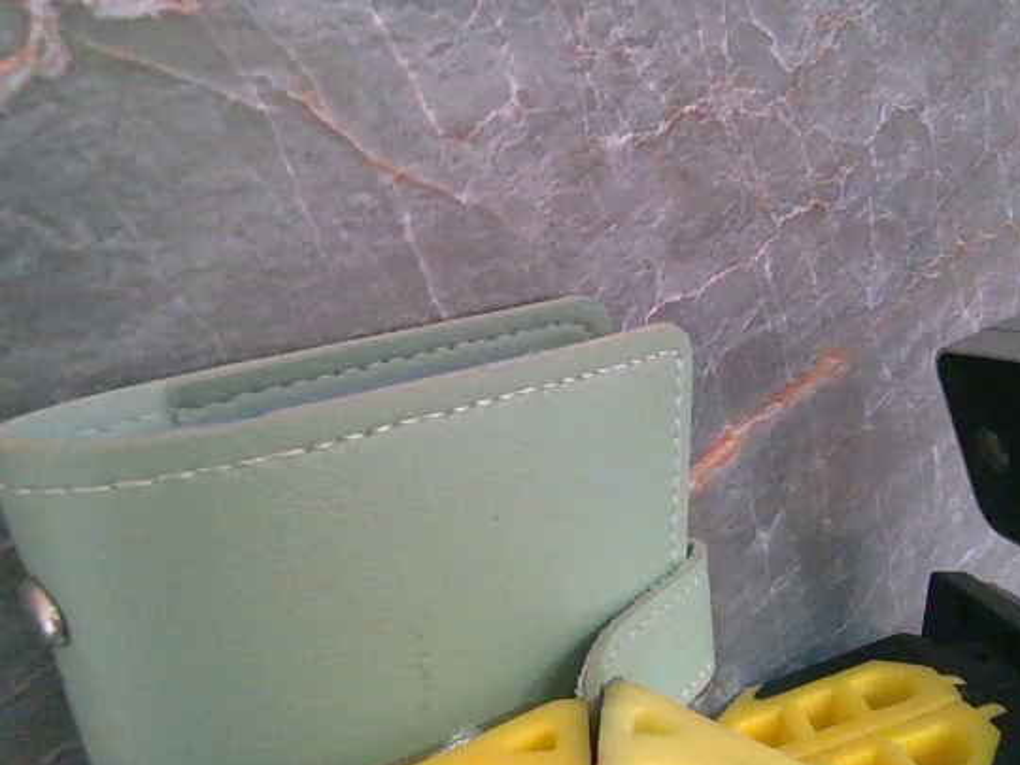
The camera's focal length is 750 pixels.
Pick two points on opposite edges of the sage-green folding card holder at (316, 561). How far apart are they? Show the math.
True size ≈ 7.4 cm
Opposite edges: (61, 673), (685, 526)
Size in pixels = √((685 − 61)² + (673 − 526)²) = 641 px
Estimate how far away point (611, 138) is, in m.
0.107
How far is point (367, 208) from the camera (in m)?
0.087
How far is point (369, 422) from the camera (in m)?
0.071
